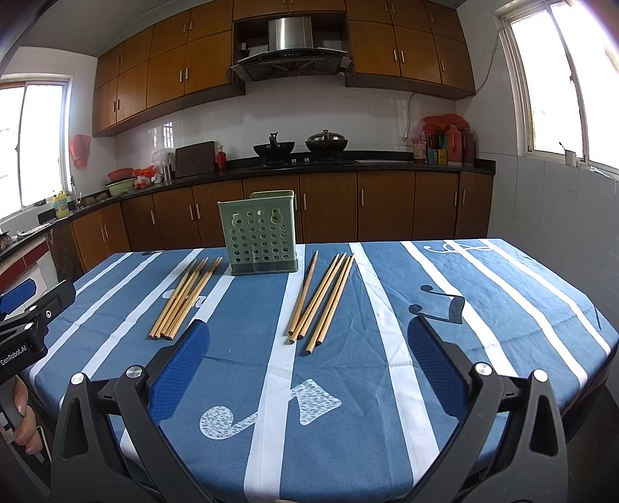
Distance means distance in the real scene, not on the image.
How long would a straight line from the point at (474, 97) to the point at (478, 249) be? Tell me briefly. Answer: Roughly 1.891 m in a straight line.
Let me know the depth of the point at (478, 249). Tell me briefly. Answer: Depth: 0.489 m.
Which is closer to where the photo was taken from, the point at (162, 123) or the point at (474, 97)? Tell me briefly. Answer: The point at (474, 97) is nearer.
